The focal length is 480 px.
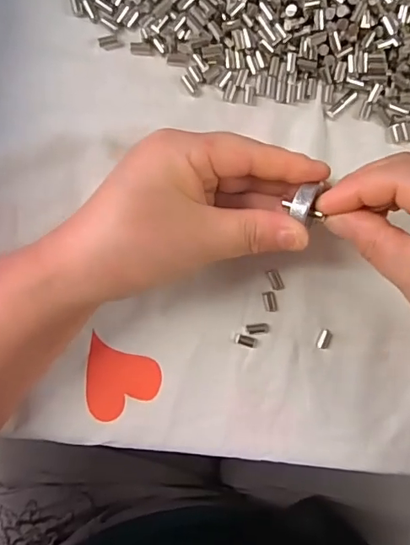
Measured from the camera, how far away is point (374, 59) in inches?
10.53

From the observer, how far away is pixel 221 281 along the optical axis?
0.279 meters

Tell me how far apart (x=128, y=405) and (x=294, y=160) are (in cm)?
16.5

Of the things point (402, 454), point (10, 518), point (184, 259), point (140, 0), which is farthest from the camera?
point (10, 518)

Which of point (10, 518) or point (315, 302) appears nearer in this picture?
point (315, 302)

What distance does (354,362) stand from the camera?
289 millimetres

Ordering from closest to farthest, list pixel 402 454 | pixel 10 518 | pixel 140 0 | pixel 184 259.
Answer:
1. pixel 184 259
2. pixel 140 0
3. pixel 402 454
4. pixel 10 518

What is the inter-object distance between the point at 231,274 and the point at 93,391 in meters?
0.103

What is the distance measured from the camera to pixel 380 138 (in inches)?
11.03

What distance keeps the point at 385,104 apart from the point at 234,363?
0.177 m

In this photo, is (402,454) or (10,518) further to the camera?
(10,518)

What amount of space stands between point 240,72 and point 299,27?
0.041 meters

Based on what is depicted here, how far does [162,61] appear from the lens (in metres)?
0.268

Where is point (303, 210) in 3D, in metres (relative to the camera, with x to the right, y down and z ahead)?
(0.045, -0.028, 0.218)

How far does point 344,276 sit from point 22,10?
0.766 ft

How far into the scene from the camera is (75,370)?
0.277 m

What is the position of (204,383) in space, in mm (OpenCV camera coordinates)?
(0, 64, 284)

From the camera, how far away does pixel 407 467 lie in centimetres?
29.1

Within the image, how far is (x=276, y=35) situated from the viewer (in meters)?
0.265

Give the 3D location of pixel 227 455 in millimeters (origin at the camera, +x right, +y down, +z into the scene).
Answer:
(13, 106, 287)

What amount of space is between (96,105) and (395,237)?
6.83 inches

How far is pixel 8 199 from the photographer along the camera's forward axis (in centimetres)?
26.8

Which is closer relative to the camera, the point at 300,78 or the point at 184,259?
the point at 184,259
